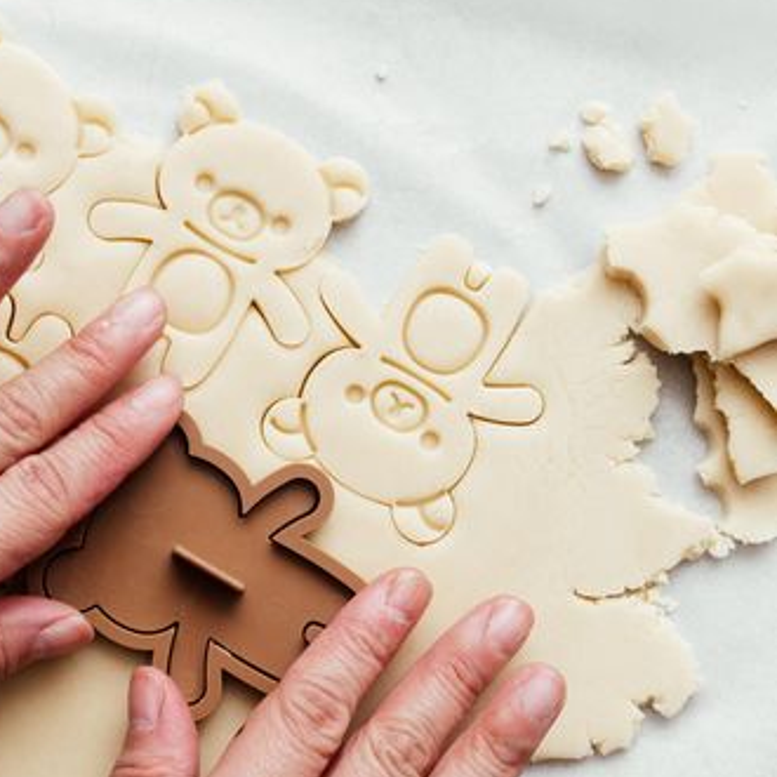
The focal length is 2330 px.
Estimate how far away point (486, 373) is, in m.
0.577
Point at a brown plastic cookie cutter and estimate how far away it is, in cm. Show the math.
Pixel: (206, 568)
Edges: (43, 561), (361, 580)
Size in the image = √((361 - 43)² + (580 - 561)²) = 319 px
True size ≈ 7.7 cm
Distance = focal length × true size / size in the image = 2330 × 7.7 / 319 = 56.2 cm
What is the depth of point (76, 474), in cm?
54.2
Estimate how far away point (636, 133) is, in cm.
59.4
